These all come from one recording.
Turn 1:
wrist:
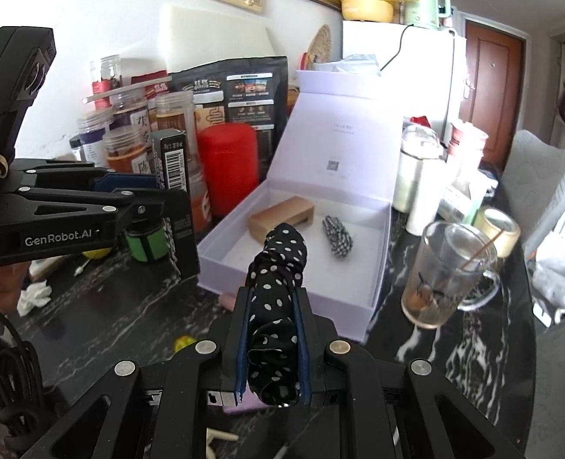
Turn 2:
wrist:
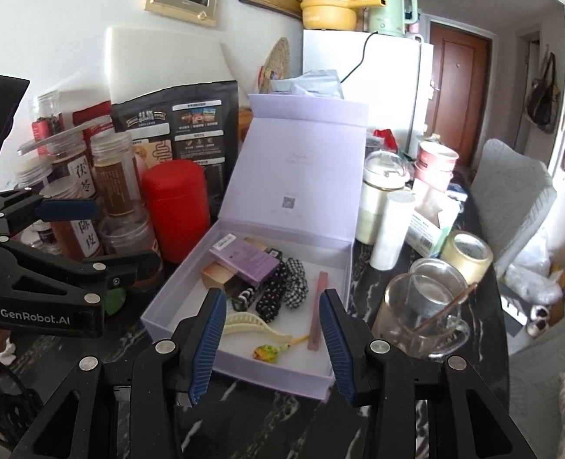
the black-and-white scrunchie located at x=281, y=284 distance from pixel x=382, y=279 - 17 cm
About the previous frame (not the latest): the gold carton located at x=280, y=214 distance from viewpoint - 41 cm
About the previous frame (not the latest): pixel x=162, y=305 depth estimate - 31 cm
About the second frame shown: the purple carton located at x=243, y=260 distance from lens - 36 cm
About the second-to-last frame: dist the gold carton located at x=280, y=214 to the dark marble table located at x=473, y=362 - 35 cm
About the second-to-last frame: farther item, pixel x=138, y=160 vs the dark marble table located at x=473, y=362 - pixel x=138, y=160
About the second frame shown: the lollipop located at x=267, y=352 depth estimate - 28 cm
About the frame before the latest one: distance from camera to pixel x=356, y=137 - 45 cm
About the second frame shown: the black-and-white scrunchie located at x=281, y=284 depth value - 37 cm
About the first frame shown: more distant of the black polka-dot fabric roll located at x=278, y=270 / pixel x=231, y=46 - pixel x=231, y=46
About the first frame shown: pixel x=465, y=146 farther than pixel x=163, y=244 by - 6 cm
